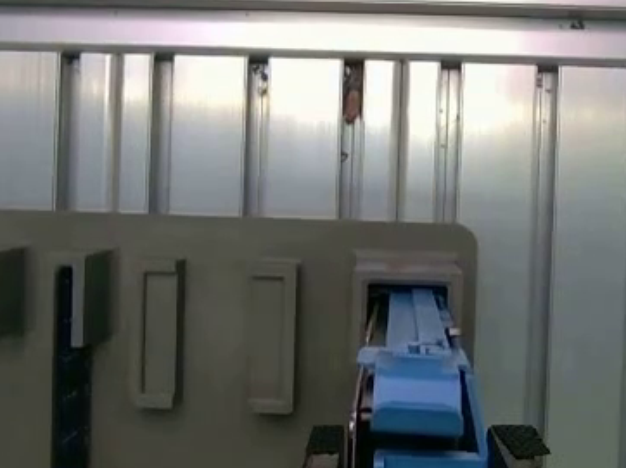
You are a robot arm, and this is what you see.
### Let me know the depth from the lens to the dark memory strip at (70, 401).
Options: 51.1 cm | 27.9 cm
27.9 cm

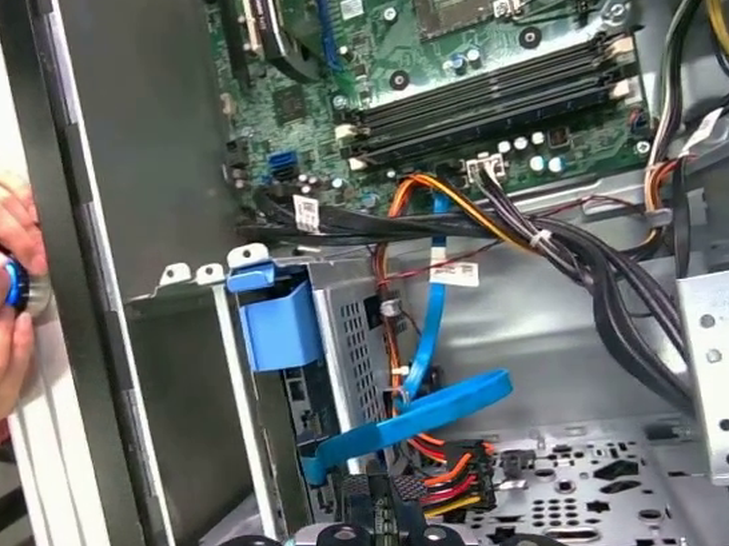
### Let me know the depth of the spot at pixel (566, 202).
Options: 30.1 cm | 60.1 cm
30.1 cm

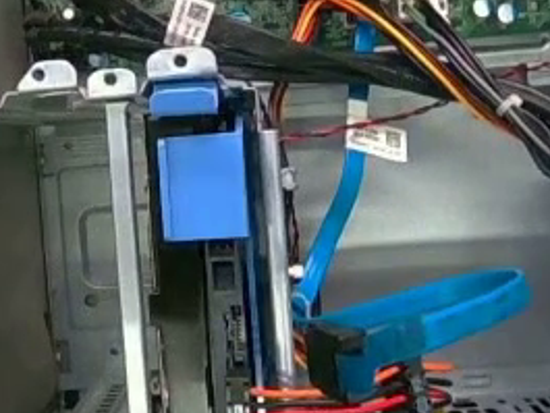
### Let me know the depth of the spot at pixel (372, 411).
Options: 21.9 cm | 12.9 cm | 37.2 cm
21.9 cm

